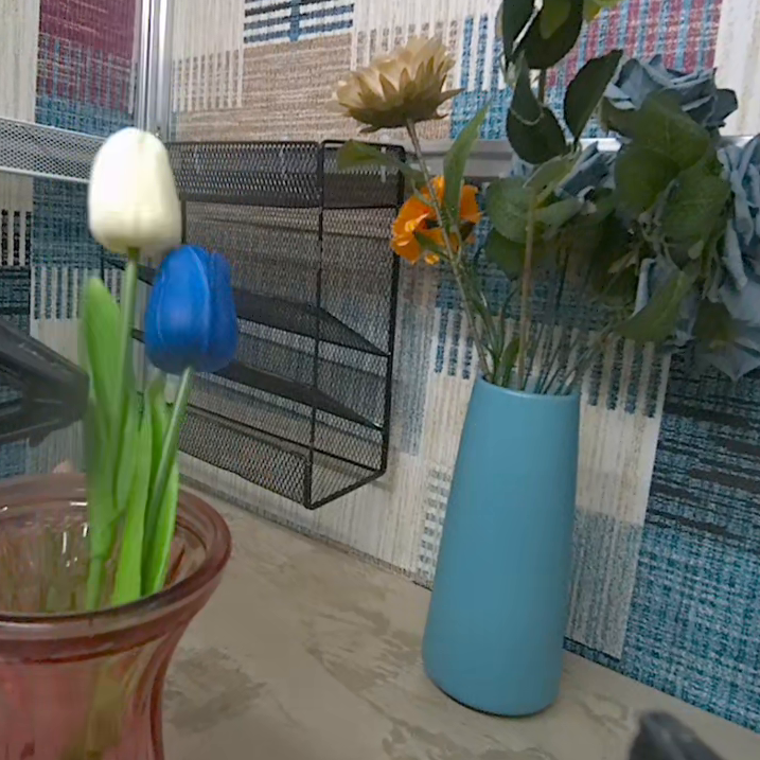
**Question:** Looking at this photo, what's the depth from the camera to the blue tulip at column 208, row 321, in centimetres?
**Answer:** 24.4 cm

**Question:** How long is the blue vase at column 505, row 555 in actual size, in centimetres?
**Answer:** 21.1 cm

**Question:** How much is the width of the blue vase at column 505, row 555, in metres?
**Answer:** 0.086 m

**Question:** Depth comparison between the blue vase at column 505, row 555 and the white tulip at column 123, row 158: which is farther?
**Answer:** the blue vase

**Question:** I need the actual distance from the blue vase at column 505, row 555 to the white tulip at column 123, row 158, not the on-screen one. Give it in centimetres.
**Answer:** 38.2 cm

